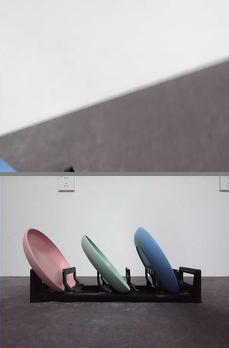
depth at pixel x=82, y=140	24.0 in.
pixel x=116, y=118 distance from viewpoint	25.5 in.
pixel x=67, y=86 depth estimate	29.7 in.
viewer distance to pixel x=49, y=64	29.1 in.
nearer of pixel x=220, y=152 and pixel x=68, y=129	Pixel x=220, y=152.
